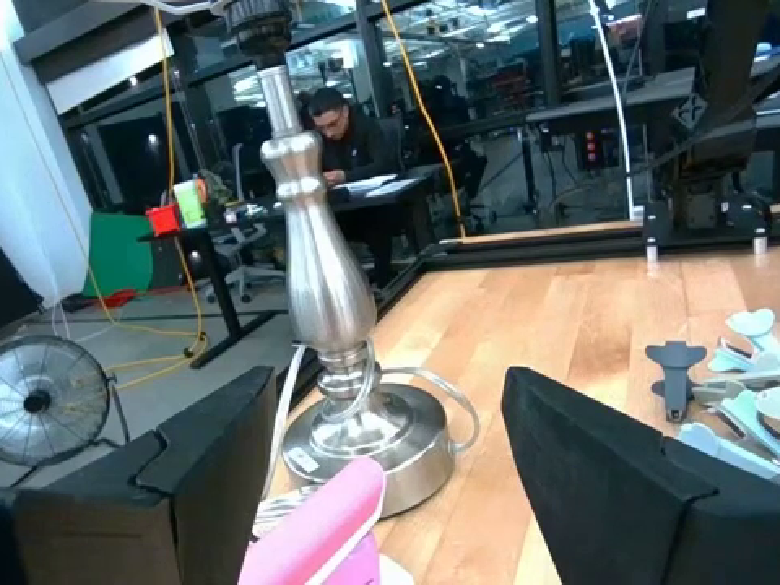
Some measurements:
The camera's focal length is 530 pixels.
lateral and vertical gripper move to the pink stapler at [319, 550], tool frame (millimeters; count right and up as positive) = -20, -137
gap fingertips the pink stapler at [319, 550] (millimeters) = 166
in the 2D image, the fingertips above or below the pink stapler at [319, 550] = above
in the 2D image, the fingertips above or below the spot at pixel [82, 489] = above
